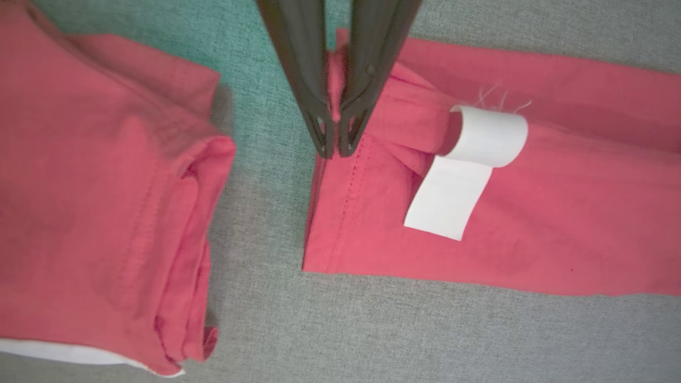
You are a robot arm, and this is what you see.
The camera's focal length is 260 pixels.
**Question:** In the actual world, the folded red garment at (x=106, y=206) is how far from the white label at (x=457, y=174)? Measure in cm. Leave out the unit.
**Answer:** 12.6

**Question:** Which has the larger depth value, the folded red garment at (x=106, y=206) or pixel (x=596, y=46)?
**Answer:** pixel (x=596, y=46)

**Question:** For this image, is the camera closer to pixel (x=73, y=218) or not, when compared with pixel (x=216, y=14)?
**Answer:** Yes.

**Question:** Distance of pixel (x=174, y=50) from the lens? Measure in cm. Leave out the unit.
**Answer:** 11.9

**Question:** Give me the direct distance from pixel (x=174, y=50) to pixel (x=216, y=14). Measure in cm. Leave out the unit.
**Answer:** 2.6

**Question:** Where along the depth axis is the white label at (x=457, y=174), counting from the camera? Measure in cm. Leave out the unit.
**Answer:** 10.2

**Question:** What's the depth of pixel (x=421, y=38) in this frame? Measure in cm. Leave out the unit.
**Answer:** 12.7

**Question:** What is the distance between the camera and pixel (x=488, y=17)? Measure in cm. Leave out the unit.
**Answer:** 12.8

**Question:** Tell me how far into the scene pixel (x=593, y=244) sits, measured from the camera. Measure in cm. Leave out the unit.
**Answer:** 12.9

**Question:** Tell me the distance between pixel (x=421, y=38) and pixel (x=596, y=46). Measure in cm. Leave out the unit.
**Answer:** 10.1

